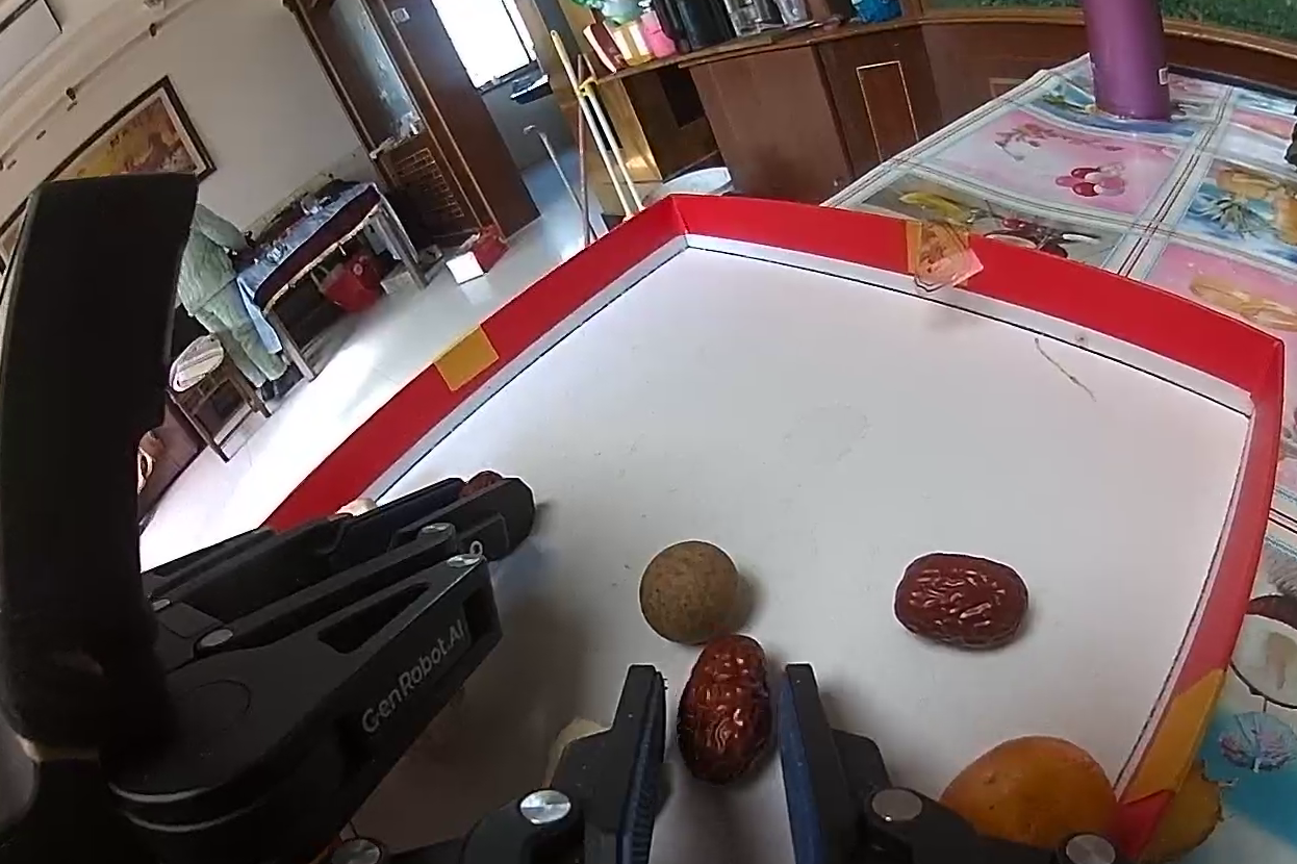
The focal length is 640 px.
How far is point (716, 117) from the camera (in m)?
1.453
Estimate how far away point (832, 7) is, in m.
1.121
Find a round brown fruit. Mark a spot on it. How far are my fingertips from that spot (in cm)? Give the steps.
Where the fingertips would meet: at (724, 694), depth ≈ 12.9 cm
Round brown fruit: at (691, 590), depth ≈ 13.8 cm
Ahead = object depth - fingertip depth = 13.8 - 12.9 = 0.9 cm
Right of the fingertips ≈ -0.7 cm
Down from the fingertips ≈ -2.1 cm
Total distance = √(ahead² + right² + down²) = √(0.9² + (-0.7)² + (-2.1)²) = 2.4 cm
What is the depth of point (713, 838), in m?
0.118
